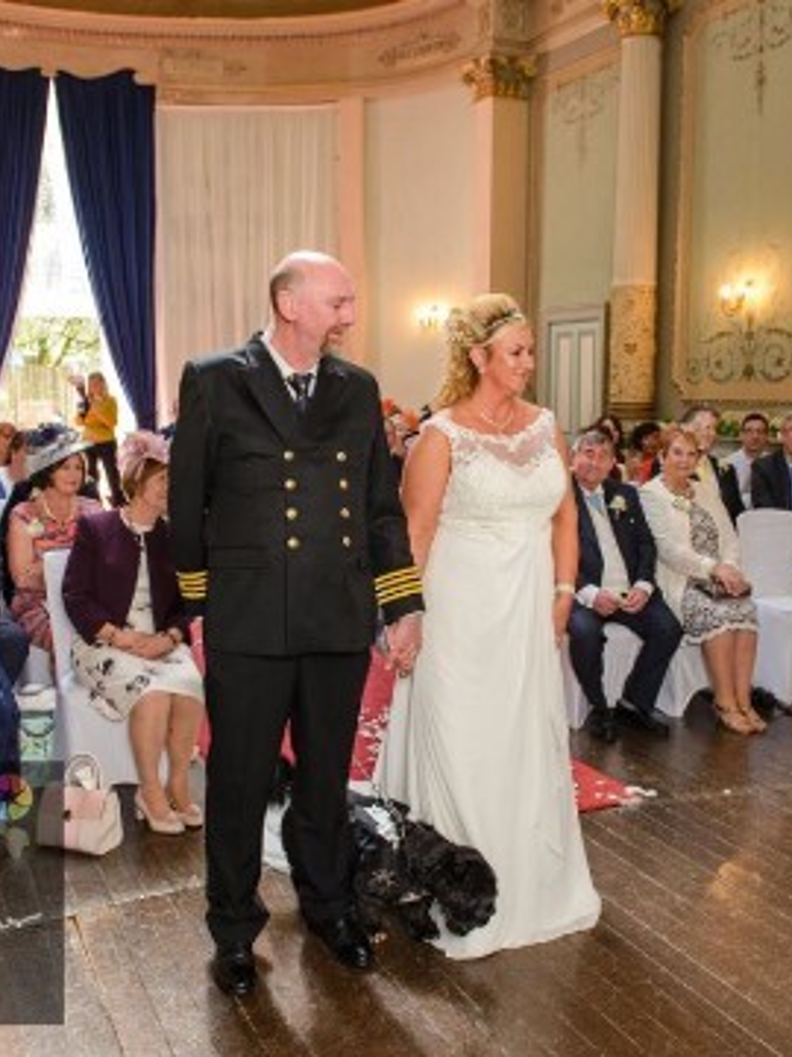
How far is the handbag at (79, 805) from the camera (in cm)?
410.2
